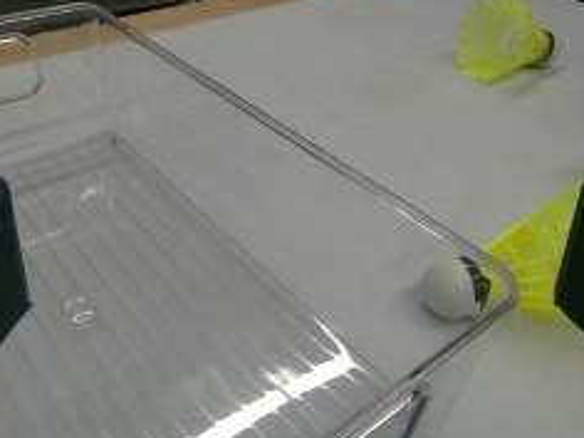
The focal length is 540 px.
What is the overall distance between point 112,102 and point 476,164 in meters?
0.219

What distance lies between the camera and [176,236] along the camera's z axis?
25.7 cm

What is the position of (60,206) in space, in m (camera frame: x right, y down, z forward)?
(-0.118, -0.006, 0.268)

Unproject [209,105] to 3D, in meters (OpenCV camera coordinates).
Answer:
(-0.035, -0.048, 0.225)

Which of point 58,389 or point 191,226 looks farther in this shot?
point 191,226

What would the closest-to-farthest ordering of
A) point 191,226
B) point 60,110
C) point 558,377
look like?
1. point 558,377
2. point 191,226
3. point 60,110

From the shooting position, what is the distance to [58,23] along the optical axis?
0.268 metres

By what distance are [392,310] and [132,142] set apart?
0.599 ft

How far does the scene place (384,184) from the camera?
1.008ft

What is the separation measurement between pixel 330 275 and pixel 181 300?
6.8 cm

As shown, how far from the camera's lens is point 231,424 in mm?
184

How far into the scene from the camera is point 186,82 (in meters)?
0.230

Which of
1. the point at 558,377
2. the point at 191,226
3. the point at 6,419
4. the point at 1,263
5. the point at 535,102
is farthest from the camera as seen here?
the point at 535,102

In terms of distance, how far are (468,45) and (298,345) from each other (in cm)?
31.5

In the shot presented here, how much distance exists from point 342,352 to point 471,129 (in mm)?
214

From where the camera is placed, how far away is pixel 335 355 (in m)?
0.211

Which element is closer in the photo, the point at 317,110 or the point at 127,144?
the point at 127,144

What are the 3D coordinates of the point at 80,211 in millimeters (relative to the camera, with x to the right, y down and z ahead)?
(-107, -4, 265)

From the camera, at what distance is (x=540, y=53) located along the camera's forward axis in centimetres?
43.4

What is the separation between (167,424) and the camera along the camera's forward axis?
0.181 metres

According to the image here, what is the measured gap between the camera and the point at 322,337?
0.713 feet

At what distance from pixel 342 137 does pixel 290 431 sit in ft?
0.671

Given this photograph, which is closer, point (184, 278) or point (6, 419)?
point (6, 419)
